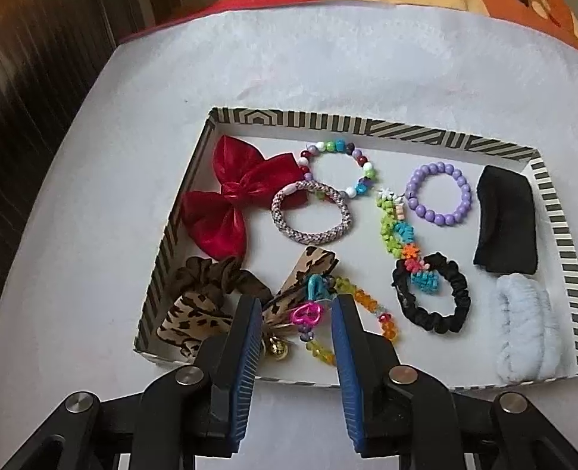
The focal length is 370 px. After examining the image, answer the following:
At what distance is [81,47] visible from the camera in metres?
0.47

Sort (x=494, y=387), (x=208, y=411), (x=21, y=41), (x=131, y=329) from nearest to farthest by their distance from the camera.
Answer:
(x=208, y=411), (x=494, y=387), (x=131, y=329), (x=21, y=41)

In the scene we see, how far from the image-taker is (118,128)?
0.35m

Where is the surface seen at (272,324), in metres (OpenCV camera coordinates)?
(-0.011, 0.060, 0.238)

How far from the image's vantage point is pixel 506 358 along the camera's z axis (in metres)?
0.22

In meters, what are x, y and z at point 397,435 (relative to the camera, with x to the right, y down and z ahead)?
(0.022, 0.041, 0.064)

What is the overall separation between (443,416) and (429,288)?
0.21 m

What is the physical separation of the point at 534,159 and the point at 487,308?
0.17m

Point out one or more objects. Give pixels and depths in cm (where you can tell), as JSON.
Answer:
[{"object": "orange bead bracelet", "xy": [366, 301]}, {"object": "flower-bead strand", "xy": [393, 223]}, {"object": "black scrunchie", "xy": [459, 295], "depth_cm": 25.3}, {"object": "brown scrunchie", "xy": [215, 277], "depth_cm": 24.9}, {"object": "red bow", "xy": [233, 199], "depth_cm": 28.4}, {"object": "multicolour bead bracelet", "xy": [340, 144]}]

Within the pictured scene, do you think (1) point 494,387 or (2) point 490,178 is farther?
(2) point 490,178

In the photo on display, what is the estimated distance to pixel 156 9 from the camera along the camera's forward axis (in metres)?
0.62

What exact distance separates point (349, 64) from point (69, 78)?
0.42m

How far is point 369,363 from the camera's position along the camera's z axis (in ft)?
0.27

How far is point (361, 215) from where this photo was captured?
0.30 m

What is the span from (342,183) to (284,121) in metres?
0.08

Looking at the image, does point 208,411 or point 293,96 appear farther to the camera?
point 293,96

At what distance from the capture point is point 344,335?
9.6 centimetres

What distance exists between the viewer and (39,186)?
0.43 metres
